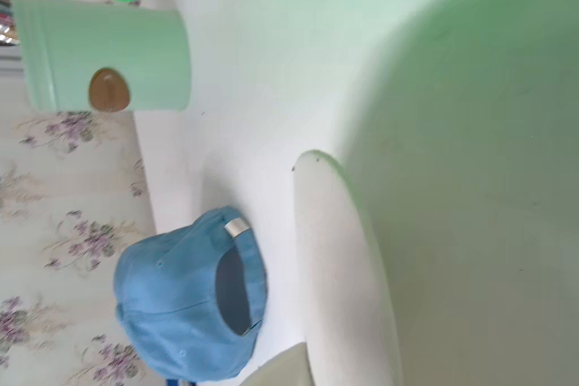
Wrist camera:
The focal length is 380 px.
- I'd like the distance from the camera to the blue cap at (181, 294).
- Close to 33.2 cm.
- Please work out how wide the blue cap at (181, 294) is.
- 14.3 cm wide.
